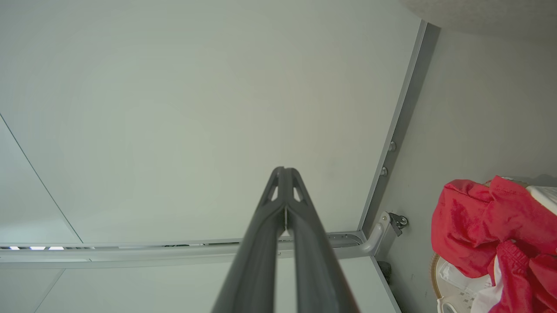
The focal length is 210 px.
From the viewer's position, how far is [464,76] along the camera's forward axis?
0.502 m

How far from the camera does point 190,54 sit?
1.750ft

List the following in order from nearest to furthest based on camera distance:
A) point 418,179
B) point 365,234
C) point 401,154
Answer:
point 418,179, point 401,154, point 365,234

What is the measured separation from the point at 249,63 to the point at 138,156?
43.5 centimetres

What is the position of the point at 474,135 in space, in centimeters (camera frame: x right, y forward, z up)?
(45.9, 48.3, 5.0)

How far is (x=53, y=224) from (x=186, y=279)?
523mm

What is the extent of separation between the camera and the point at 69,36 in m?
0.466

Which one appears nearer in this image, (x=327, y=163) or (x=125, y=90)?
(x=125, y=90)

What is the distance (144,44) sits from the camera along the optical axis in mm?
503

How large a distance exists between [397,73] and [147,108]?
70.8 centimetres

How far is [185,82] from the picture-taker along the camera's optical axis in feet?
1.841

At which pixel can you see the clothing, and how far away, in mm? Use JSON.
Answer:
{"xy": [487, 231], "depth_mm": 316}

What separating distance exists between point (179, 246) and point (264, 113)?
2.001 feet

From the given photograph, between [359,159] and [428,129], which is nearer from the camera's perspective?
[428,129]

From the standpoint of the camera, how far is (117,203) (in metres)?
0.711

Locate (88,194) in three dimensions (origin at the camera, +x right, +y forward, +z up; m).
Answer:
(-0.622, 0.679, -0.123)

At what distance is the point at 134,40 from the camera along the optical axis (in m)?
0.494

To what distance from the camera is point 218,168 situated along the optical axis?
70.6 centimetres
